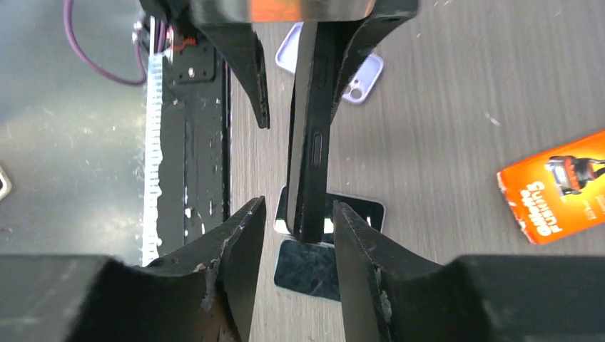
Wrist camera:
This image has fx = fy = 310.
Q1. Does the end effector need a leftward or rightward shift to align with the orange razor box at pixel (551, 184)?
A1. right

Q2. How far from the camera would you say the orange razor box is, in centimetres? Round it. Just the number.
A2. 38

